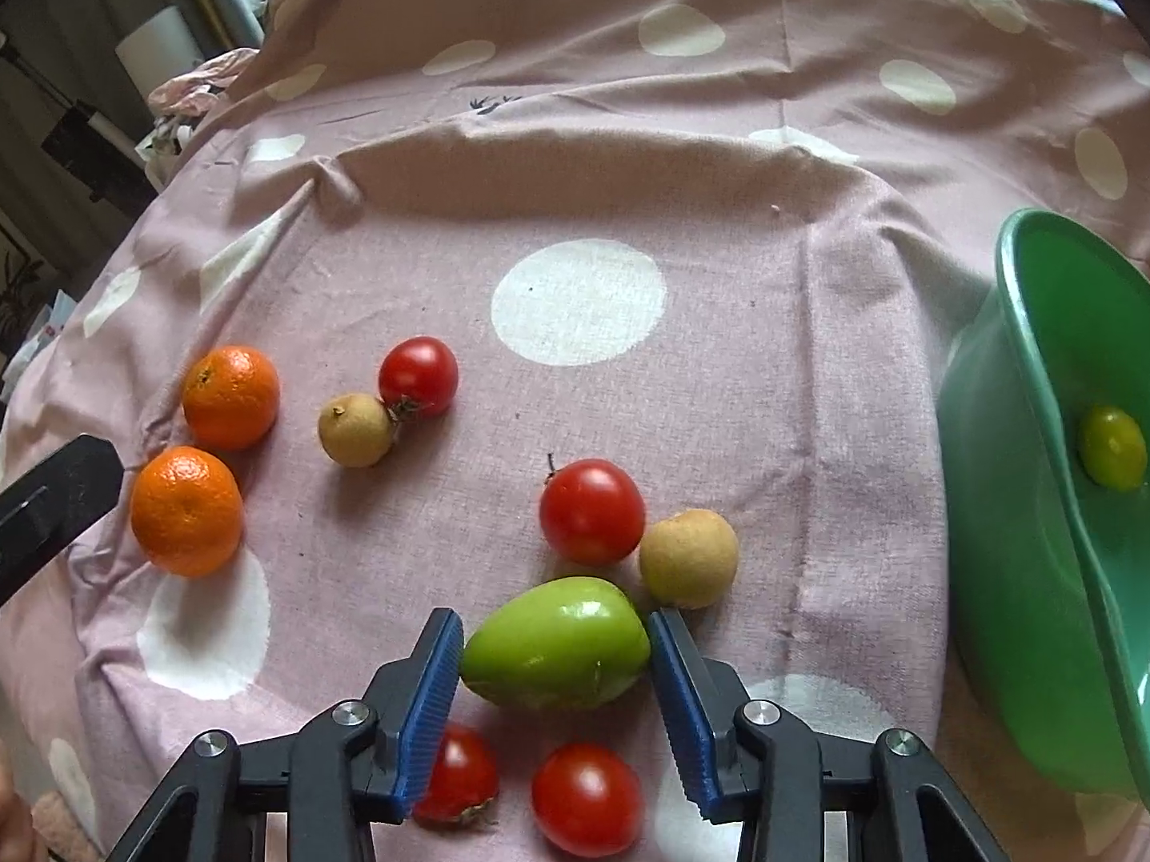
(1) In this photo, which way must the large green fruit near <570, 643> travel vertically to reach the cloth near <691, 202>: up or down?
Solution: up
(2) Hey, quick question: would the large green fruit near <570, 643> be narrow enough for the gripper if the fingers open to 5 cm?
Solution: yes
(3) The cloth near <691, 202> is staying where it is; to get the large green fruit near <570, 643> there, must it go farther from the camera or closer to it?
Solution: farther
